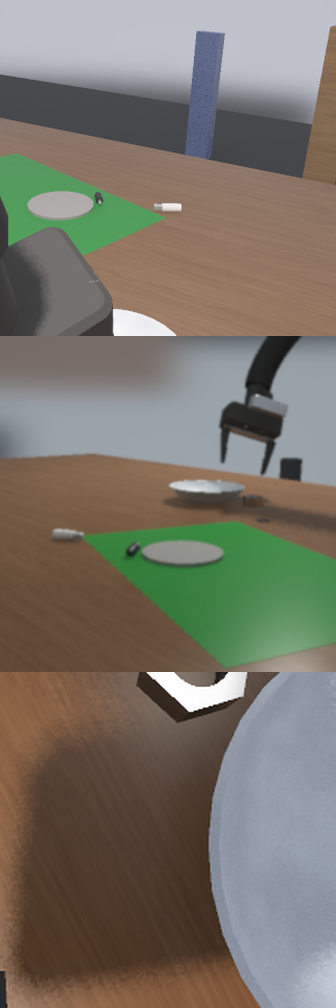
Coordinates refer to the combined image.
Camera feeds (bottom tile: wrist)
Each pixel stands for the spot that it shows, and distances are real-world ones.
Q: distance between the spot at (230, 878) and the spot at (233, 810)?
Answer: 20mm
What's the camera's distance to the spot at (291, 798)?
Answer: 170mm
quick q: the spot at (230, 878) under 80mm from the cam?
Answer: No
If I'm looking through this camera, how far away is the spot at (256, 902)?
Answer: 160mm
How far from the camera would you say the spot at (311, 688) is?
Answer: 157mm
